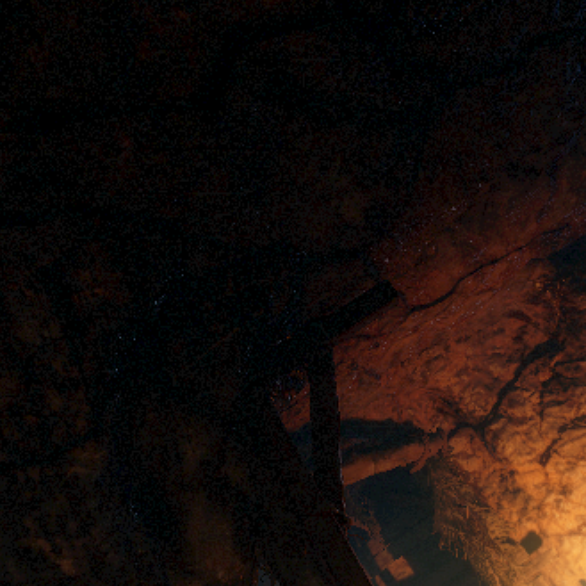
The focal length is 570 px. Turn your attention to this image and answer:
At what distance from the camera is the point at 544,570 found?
7261 mm

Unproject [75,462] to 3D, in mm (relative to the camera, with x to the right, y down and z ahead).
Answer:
(-1180, 960, 3363)

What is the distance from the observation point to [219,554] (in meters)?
3.79

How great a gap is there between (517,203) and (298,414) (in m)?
3.27

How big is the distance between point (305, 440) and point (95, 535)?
14.0 ft

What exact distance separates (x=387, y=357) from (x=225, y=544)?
342 centimetres

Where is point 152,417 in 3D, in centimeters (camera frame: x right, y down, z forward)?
(-88, 83, 385)

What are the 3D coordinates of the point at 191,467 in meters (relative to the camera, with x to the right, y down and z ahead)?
(-0.64, 1.17, 3.85)

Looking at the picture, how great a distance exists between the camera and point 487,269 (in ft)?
18.9

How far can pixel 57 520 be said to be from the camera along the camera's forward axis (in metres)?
3.32

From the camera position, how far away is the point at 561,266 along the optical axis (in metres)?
6.65

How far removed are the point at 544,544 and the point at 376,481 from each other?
8.72ft

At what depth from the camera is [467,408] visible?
24.7 feet

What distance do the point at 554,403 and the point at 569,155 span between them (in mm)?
3706

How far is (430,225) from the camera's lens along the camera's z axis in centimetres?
448

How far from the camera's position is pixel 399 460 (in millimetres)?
7188

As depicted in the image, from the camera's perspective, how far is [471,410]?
295 inches
